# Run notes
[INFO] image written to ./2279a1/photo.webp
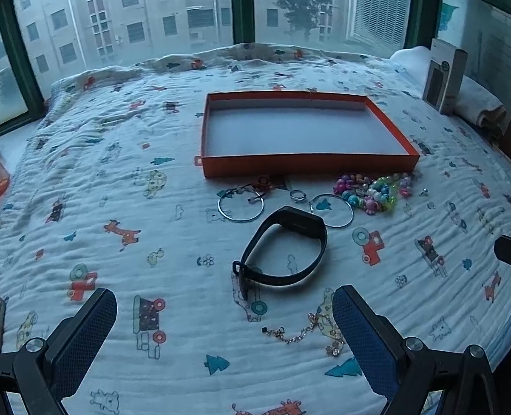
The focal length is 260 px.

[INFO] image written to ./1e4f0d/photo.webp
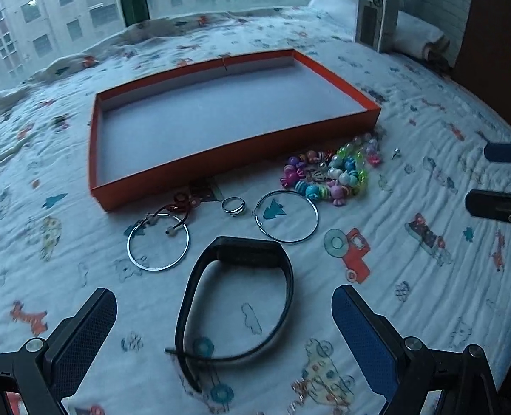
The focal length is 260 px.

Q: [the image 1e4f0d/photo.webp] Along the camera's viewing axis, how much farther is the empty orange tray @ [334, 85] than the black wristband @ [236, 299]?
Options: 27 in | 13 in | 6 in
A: 6 in
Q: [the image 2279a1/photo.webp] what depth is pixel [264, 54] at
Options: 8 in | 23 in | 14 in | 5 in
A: 23 in
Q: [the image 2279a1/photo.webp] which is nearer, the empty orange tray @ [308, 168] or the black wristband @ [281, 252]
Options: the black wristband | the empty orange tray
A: the black wristband
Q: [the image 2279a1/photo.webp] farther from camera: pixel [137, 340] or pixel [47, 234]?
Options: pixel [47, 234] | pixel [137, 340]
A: pixel [47, 234]
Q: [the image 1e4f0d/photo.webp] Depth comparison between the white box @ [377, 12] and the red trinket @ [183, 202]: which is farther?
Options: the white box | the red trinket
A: the white box
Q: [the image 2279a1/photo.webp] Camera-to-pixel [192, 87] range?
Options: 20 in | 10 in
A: 20 in
